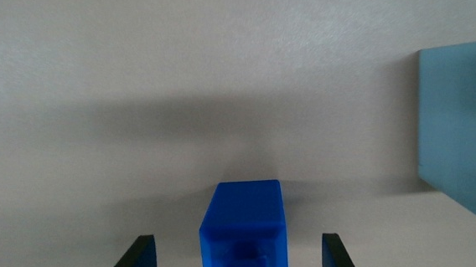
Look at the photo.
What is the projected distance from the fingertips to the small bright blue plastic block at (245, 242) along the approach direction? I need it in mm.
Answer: 8
